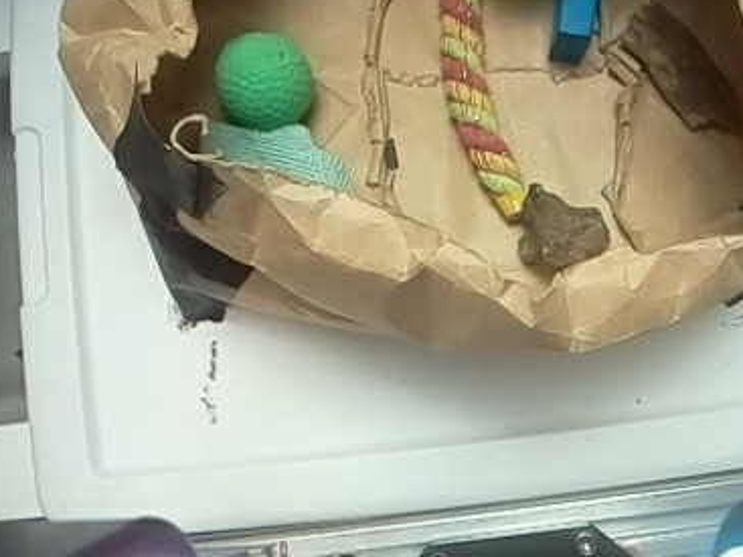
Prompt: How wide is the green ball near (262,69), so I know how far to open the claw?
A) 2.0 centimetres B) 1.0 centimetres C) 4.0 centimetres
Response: C

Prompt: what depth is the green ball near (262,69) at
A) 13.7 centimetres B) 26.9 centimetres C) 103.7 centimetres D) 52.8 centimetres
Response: B

